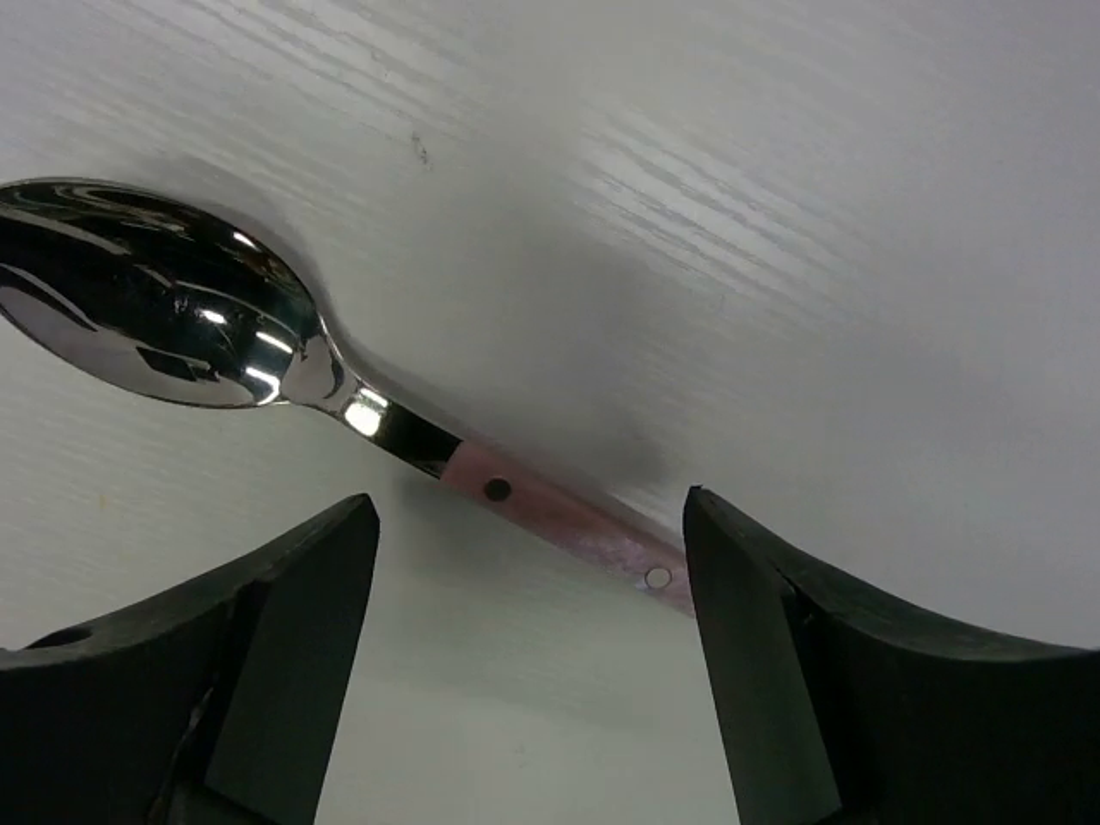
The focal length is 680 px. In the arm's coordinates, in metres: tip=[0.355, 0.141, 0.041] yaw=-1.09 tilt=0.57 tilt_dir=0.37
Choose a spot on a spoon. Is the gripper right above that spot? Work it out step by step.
Spoon: pixel (164, 318)
Where the gripper would land: (527, 486)
Offset right in the image: about -0.070 m
Offset up in the image: about 0.042 m
Image right, in the arm's axes = (cos(yaw), sin(yaw)) = (cos(-1.09), sin(-1.09)) = (0.462, -0.887)
Image up, in the arm's axes = (-sin(yaw), cos(yaw)) = (0.887, 0.462)
Move = offset right * image right + offset up * image up = -0.070 * (0.462, -0.887) + 0.042 * (0.887, 0.462) = (0.005, 0.081) m
Target = tip + move = (0.355, 0.141) + (0.005, 0.081) = (0.360, 0.222) m
Length of the move = sqrt(0.005^2 + 0.081^2) = 0.081 m
Lined up (within 0.02 m)? 0.081 >= 0.02, so no
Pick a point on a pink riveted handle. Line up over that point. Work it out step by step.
Pink riveted handle: pixel (550, 516)
Where the gripper would land: (527, 486)
Offset right in the image: about 0.005 m
Offset up in the image: about -0.008 m
Image right, in the arm's axes = (cos(yaw), sin(yaw)) = (cos(-1.09), sin(-1.09)) = (0.462, -0.887)
Image up, in the arm's axes = (-sin(yaw), cos(yaw)) = (0.887, 0.462)
Move = offset right * image right + offset up * image up = 0.005 * (0.462, -0.887) + (-0.008) * (0.887, 0.462) = (-0.005, -0.008) m
Target = tip + move = (0.355, 0.141) + (-0.005, -0.008) = (0.350, 0.133) m
Length of the move = sqrt((-0.005)^2 + (-0.008)^2) = 0.009 m
Lined up already (within 0.02 m)? 0.009 < 0.02, so yes
